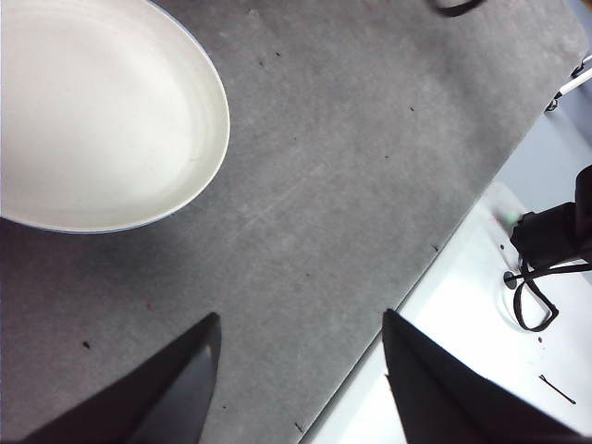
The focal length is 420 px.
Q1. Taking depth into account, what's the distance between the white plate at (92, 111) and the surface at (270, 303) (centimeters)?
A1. about 19.3 centimeters

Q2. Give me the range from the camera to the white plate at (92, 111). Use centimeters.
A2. about 30.4 centimeters

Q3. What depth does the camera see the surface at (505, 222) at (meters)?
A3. about 0.491 meters

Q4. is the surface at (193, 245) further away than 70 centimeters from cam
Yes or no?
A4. no

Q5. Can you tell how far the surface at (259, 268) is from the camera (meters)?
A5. about 0.334 meters

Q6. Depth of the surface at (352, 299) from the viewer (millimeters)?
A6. about 365 millimeters

